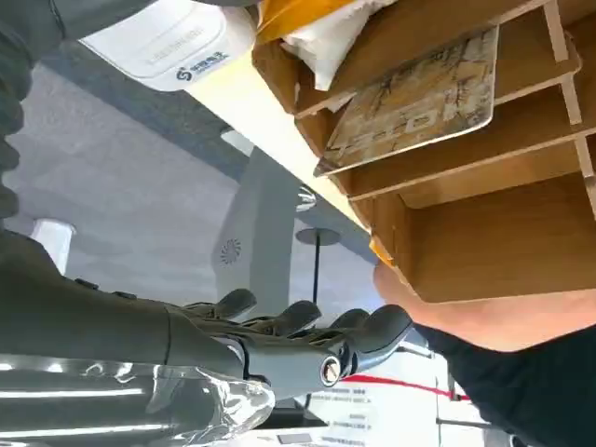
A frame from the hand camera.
[request] What distance is point 301,24 from the camera at? Tell me briefly.
[reply] In this image, the depth of point 301,24 is roughly 15.9 centimetres.
[request] What's nearer the camera in this picture, point 441,227 or point 553,276? Tell me briefly.
[reply] Of the two, point 441,227 and point 553,276, the one nearest the camera is point 553,276.
[request] closer to camera: point 543,54 or point 551,209? Tell me briefly.
[reply] Between point 543,54 and point 551,209, the one that comes first in depth is point 543,54.
[request] I'd like to know the distance between point 301,24 and point 441,227. Tell me briefly.
[reply] A straight line from point 301,24 to point 441,227 would be 15.0 centimetres long.
[request] Let me know the depth of point 252,30. Tell me briefly.
[reply] Measured from the camera, point 252,30 is 21.6 centimetres away.
